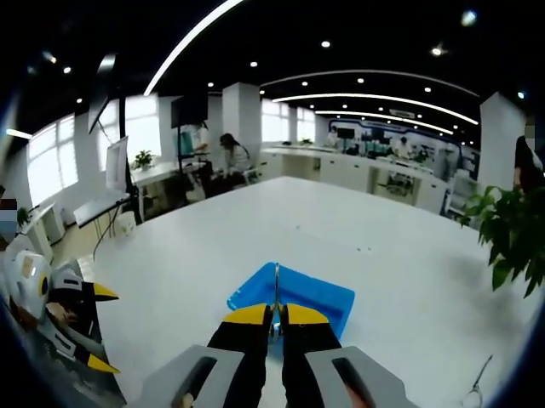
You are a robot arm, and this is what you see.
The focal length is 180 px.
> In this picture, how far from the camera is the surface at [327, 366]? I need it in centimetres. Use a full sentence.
From the lens, the surface at [327, 366] is about 4.4 centimeters away.
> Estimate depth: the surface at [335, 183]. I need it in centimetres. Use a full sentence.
The photo places the surface at [335, 183] at a depth of 259.8 centimeters.
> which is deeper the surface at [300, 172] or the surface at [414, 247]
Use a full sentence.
In terms of distance to the camera, between the surface at [300, 172] and the surface at [414, 247] the larger belongs to the surface at [300, 172].
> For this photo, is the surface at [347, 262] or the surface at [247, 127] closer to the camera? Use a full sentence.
Comparing the surface at [347, 262] with the surface at [247, 127], the nearer to the camera is the surface at [347, 262].
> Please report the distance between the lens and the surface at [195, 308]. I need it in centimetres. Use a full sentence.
From the viewpoint of this photo, the surface at [195, 308] is 27.4 centimeters away.
